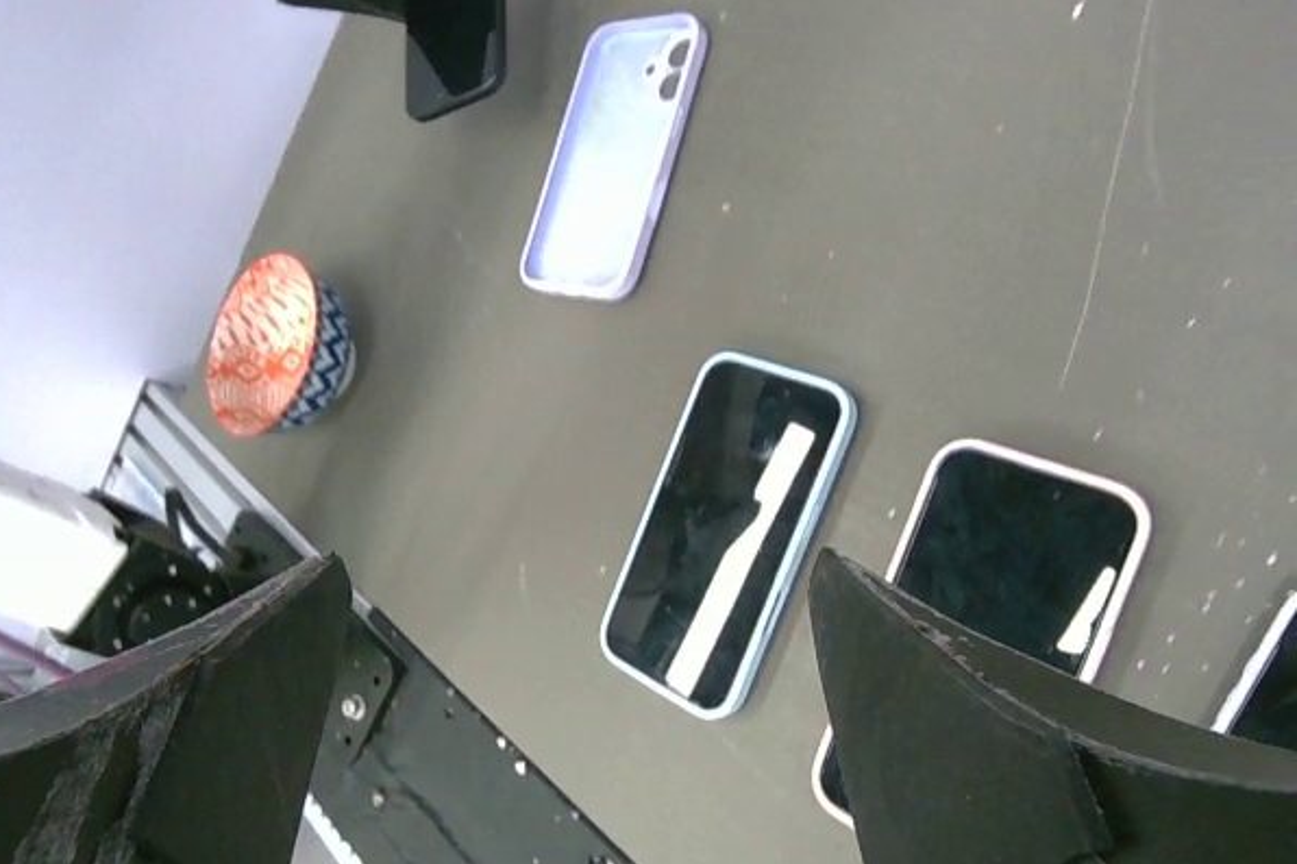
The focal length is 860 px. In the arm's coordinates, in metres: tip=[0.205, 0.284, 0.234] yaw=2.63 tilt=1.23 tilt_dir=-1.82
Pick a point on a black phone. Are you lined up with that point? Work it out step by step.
Black phone: at (453, 3)
Where the gripper would land if it went straight down: (923, 638)
Offset right in the image ≈ -0.195 m
Offset up in the image ≈ 0.338 m
Image right, in the arm's axes = (cos(yaw), sin(yaw)) = (cos(2.63), sin(2.63)) = (-0.872, 0.490)
Image up, in the arm's axes = (-sin(yaw), cos(yaw)) = (-0.490, -0.872)
Move = offset right × image right + offset up × image up = -0.195 × (-0.872, 0.490) + 0.338 × (-0.490, -0.872) = (0.004, -0.390) m
Goal = tip + move = (0.205, 0.284) + (0.004, -0.390) = (0.209, -0.106) m
Distance to move = √(0.004² + (-0.390)²) = 0.390 m
Lined up (within 0.02 m)? 0.390 ≥ 0.02, so no
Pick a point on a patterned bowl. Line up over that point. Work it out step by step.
Patterned bowl: at (283, 353)
Where the gripper would land if it went straight down: (923, 638)
Offset right in the image ≈ -0.365 m
Offset up in the image ≈ 0.185 m
Image right, in the arm's axes = (cos(yaw), sin(yaw)) = (cos(2.63), sin(2.63)) = (-0.872, 0.490)
Image up, in the arm's axes = (-sin(yaw), cos(yaw)) = (-0.490, -0.872)
Move = offset right × image right + offset up × image up = -0.365 × (-0.872, 0.490) + 0.185 × (-0.490, -0.872) = (0.228, -0.340) m
Goal = tip + move = (0.205, 0.284) + (0.228, -0.340) = (0.433, -0.056) m
Distance to move = √(0.228² + (-0.340)²) = 0.409 m
Lined up already (within 0.02 m)? 0.409 ≥ 0.02, so no
